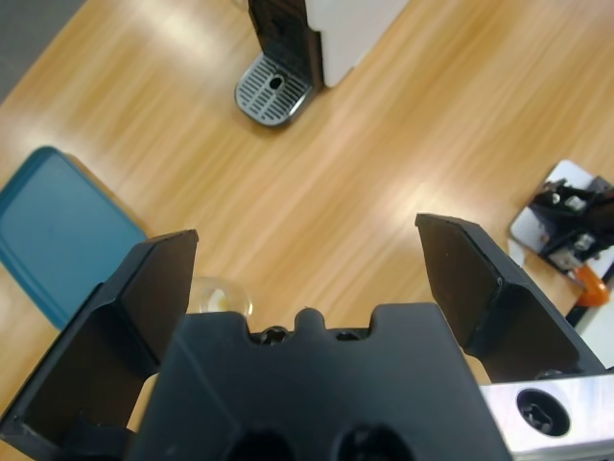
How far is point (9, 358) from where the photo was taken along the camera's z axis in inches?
14.63

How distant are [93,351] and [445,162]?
372 mm

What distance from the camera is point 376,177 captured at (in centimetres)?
35.1

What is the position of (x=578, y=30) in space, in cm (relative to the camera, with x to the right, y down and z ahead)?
(34.2, -28.1, 34.5)

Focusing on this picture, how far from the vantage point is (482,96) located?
0.348 m

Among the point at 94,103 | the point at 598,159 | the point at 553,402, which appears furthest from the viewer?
the point at 94,103

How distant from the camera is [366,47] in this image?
1.163 feet

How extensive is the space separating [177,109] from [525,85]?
1.470 feet

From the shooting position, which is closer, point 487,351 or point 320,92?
point 487,351

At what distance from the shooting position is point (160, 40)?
39.9 cm

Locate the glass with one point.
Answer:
(222,295)

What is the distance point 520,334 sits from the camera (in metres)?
0.074

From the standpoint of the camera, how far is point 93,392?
68mm

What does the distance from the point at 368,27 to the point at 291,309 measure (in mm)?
343

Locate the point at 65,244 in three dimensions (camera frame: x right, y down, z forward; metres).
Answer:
(-0.337, -0.006, 0.384)

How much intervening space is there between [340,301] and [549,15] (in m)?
0.454

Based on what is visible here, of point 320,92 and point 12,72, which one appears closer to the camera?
point 320,92

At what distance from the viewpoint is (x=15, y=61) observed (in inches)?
52.47
